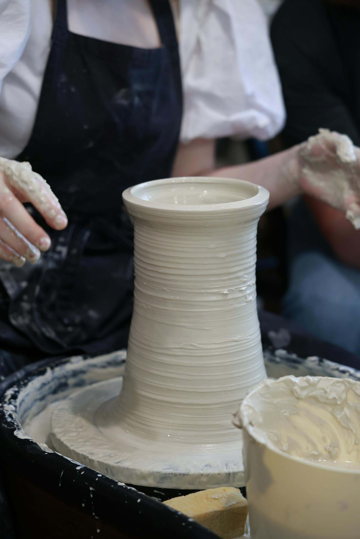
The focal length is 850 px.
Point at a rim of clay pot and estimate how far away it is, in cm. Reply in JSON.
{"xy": [239, 185], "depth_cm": 92.8}
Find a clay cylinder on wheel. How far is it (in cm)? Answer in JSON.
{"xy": [193, 311], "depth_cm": 85.5}
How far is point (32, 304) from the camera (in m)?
1.09
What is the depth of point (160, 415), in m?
0.88
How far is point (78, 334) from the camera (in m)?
1.11
